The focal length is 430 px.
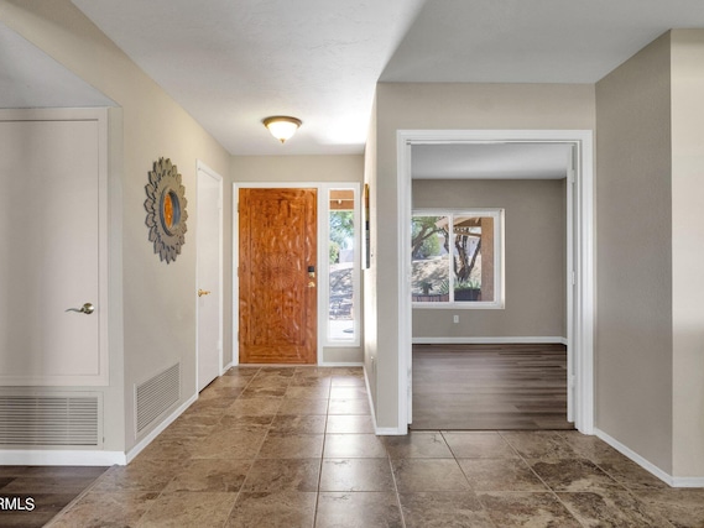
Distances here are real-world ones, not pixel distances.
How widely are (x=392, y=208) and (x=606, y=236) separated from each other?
1.41m

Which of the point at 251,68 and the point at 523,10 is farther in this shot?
the point at 251,68

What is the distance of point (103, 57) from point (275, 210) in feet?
8.94

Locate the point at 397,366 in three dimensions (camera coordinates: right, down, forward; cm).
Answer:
(31, 70, 293)

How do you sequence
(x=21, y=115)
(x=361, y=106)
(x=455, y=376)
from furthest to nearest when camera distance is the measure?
(x=455, y=376)
(x=361, y=106)
(x=21, y=115)

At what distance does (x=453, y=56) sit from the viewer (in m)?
2.59

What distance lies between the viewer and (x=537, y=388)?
4.09 m

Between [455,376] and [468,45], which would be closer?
[468,45]

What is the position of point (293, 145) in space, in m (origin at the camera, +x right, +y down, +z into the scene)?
(-0.62, -1.27, 4.54)

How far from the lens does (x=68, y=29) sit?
2023mm

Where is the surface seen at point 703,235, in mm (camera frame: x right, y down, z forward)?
(1852, -150, 2294)

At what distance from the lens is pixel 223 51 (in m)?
2.50

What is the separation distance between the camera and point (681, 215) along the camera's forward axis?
7.52 ft

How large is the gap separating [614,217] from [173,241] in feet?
10.1

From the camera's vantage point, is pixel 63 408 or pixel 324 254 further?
pixel 324 254

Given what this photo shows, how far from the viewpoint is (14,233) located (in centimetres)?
247

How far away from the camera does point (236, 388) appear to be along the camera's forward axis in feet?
13.2

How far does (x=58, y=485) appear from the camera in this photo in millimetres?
2256

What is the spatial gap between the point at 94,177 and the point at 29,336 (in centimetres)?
102

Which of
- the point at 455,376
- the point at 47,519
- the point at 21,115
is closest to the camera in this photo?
the point at 47,519

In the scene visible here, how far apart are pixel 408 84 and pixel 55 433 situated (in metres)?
3.15

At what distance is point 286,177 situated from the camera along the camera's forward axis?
4.93 m

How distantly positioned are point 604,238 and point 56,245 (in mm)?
3453
